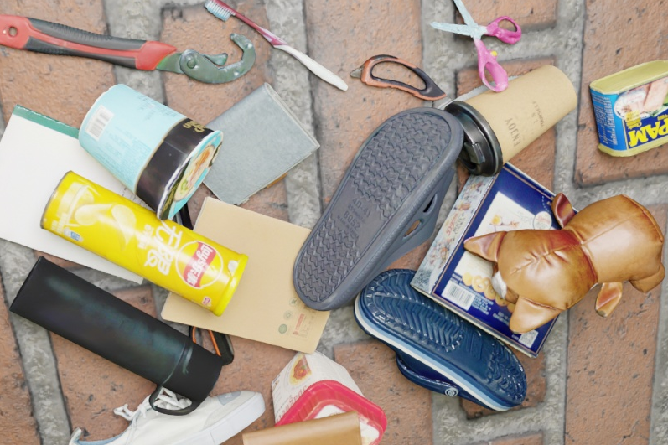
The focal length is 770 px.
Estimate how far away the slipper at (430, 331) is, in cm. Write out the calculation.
Edges: (369, 283), (519, 405)
True size across the view ≈ 23.9 cm
Size in pixels = √((519 - 369)² + (405 - 283)²) = 193 px
Distance = focal length × true size / size in pixels = 770 × 23.9 / 193 = 95.4 cm
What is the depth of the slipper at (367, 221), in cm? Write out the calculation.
Edges: (444, 110), (325, 310)
True size across the view ≈ 26.2 cm
Size in pixels = √((444 - 325)² + (310 - 110)²) = 233 px
Distance = focal length × true size / size in pixels = 770 × 26.2 / 233 = 86.6 cm
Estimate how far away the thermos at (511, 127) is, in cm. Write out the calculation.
Edges: (460, 151), (577, 104)
True size across the view ≈ 13.9 cm
Size in pixels = √((577 - 460)² + (151 - 104)²) = 126 px
Distance = focal length × true size / size in pixels = 770 × 13.9 / 126 = 84.9 cm
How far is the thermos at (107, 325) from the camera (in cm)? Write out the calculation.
Edges: (32, 268), (213, 387)
True size across the view ≈ 24.6 cm
Size in pixels = √((213 - 32)² + (387 - 268)²) = 217 px
Distance = focal length × true size / size in pixels = 770 × 24.6 / 217 = 87.3 cm
